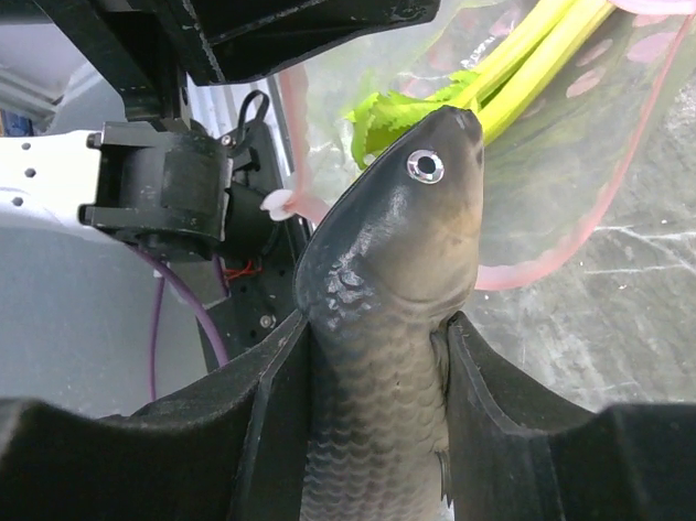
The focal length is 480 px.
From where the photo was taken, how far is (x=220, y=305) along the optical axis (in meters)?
0.43

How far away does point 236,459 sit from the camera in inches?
2.65

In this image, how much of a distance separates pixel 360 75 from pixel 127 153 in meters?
0.20

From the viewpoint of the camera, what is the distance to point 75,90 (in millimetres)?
600

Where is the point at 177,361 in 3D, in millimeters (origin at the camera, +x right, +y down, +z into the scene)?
(-154, 93, 455)

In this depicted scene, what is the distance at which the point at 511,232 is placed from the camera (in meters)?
0.33

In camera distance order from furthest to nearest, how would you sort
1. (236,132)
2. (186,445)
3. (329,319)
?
1. (236,132)
2. (329,319)
3. (186,445)

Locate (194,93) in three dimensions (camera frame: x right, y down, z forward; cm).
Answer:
(-15.4, -17.0, 50.3)

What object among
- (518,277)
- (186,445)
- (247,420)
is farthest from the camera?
(518,277)

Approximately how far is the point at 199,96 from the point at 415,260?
44.5 centimetres

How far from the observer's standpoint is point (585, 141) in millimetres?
319

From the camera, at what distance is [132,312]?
489 mm

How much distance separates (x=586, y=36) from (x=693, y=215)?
13.6 centimetres

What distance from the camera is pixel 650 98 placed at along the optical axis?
303 millimetres

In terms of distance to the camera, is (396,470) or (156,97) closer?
(396,470)

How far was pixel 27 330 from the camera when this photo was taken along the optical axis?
56.2 cm

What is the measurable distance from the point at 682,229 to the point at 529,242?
0.314 feet

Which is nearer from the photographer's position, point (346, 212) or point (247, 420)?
point (247, 420)

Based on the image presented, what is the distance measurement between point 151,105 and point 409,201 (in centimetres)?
8.8

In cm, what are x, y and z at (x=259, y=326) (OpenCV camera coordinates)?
(-7.2, 5.5, 40.9)

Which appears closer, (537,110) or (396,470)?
(396,470)

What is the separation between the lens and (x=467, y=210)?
0.409 ft

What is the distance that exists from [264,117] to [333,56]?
83 millimetres
